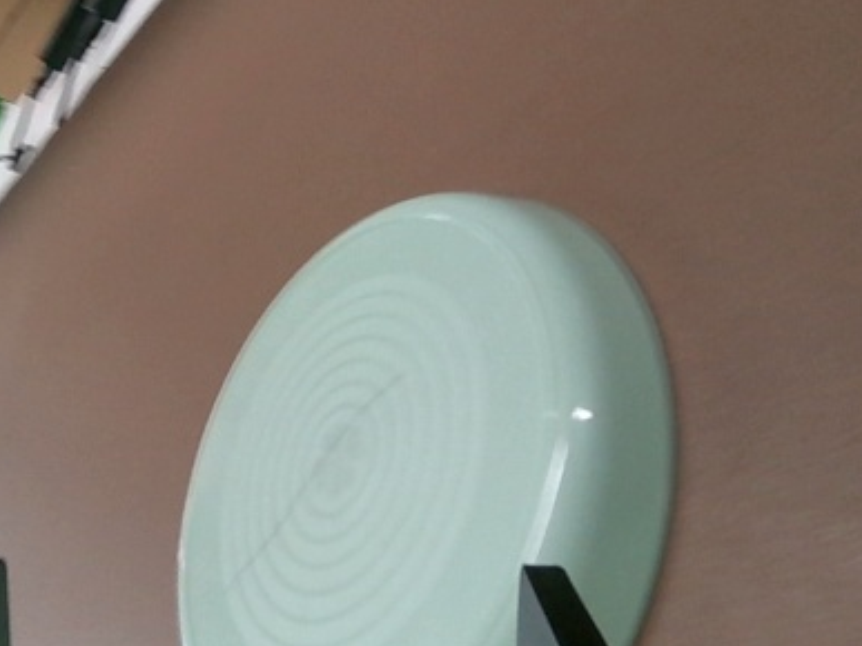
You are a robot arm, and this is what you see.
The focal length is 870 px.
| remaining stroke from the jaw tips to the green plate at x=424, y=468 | 5 centimetres |
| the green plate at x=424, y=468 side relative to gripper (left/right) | Right |
